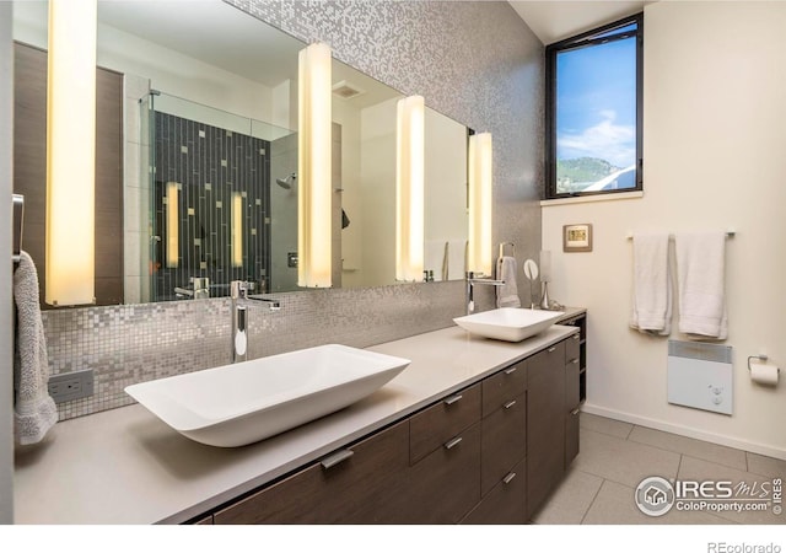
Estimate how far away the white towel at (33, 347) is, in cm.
69.2
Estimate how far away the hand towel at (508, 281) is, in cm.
246.9
